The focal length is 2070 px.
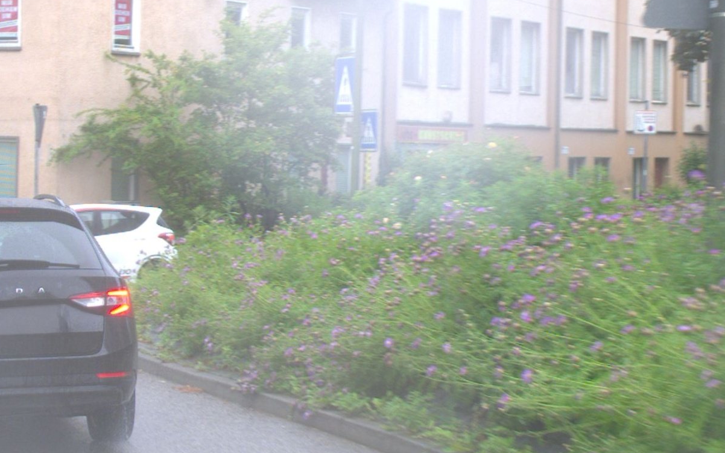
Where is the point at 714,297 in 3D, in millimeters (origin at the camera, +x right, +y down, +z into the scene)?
(1637, 326, 9711)

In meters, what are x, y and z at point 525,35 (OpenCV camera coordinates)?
(4.38, -5.13, 55.87)

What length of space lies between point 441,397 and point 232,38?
31.9 meters

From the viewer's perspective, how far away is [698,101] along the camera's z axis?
2627 inches

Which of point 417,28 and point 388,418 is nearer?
point 388,418

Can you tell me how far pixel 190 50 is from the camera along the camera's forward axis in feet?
137

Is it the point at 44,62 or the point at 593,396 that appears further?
the point at 44,62

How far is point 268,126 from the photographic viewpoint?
132ft

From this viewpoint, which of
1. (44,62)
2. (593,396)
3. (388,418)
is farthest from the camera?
(44,62)

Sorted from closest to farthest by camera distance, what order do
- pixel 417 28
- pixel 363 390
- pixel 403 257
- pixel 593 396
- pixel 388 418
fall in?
pixel 593 396 → pixel 388 418 → pixel 363 390 → pixel 403 257 → pixel 417 28

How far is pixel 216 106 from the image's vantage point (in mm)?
40929

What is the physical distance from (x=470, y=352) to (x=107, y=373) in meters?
2.32

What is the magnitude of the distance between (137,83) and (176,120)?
2201 millimetres

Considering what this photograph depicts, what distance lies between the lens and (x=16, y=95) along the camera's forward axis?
3918 cm

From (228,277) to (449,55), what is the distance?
34099mm

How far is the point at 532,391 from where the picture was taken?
31.8 ft

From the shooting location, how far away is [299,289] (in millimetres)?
16162

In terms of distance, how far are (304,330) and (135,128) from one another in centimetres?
2395

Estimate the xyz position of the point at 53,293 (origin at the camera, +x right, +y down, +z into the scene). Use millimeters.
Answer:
(-1614, 348, 10745)

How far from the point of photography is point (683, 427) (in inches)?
306

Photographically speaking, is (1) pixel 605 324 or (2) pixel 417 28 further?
(2) pixel 417 28

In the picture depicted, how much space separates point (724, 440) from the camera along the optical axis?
26.5ft

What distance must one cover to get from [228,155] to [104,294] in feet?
95.8
